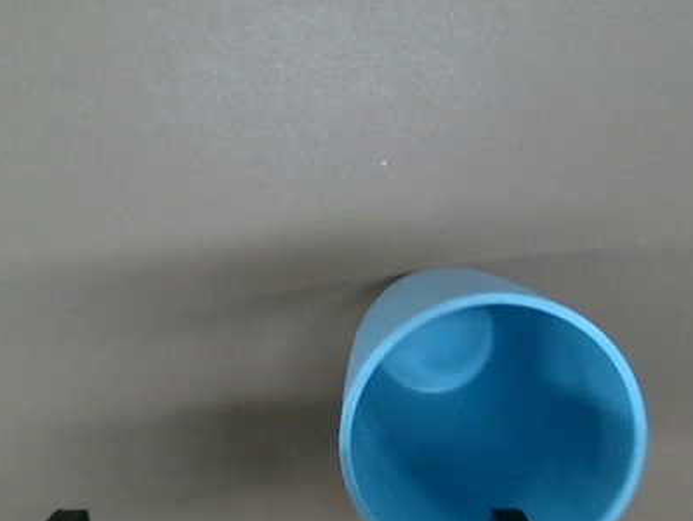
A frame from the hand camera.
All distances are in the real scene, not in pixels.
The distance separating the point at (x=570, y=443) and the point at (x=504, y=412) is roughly 0.042 m.
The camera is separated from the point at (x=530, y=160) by 0.265 m.
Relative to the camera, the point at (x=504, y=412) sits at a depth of 0.252 m.
